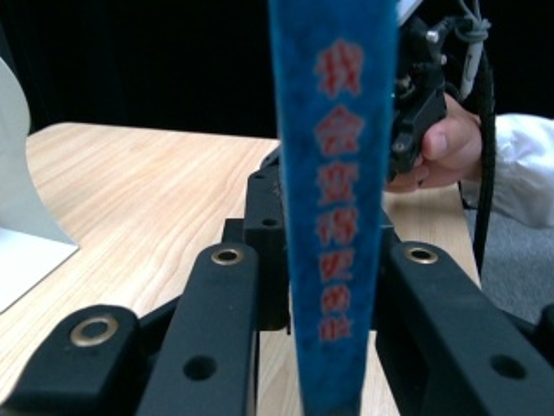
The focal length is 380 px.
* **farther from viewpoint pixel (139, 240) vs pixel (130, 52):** pixel (130, 52)
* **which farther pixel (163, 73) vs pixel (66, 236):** pixel (163, 73)
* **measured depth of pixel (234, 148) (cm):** 50.4
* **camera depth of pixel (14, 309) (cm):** 26.8
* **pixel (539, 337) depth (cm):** 6.2
